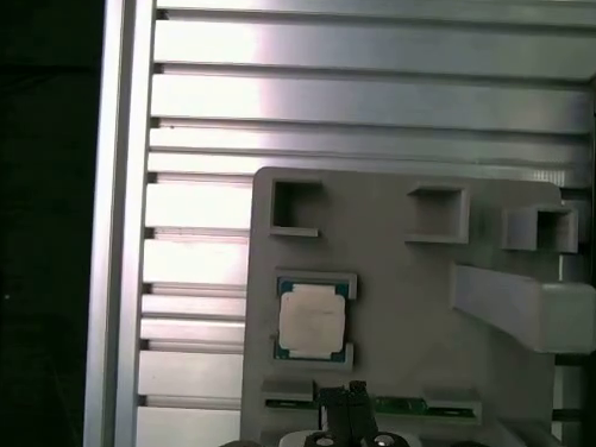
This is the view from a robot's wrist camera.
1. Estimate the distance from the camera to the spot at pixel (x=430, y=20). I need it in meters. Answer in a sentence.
The photo places the spot at pixel (x=430, y=20) at a depth of 0.339 m.
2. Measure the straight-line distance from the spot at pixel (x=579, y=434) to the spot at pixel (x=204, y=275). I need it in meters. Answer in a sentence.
The spot at pixel (x=204, y=275) lies at a distance from the spot at pixel (x=579, y=434) of about 0.293 m.
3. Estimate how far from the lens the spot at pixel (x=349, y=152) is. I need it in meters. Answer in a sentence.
From where the picture was taken, the spot at pixel (x=349, y=152) is about 0.340 m away.
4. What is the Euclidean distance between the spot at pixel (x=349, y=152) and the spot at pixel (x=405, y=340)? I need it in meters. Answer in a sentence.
Taking depth into account, the spot at pixel (x=349, y=152) and the spot at pixel (x=405, y=340) are 0.139 m apart.
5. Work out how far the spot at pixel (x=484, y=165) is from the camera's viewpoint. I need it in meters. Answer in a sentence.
Looking through the camera, the spot at pixel (x=484, y=165) is about 0.335 m away.
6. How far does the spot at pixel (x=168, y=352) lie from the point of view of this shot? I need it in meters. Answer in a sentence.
The photo places the spot at pixel (x=168, y=352) at a depth of 0.340 m.
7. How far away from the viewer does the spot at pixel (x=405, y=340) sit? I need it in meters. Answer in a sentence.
From the lens, the spot at pixel (x=405, y=340) is about 0.327 m away.
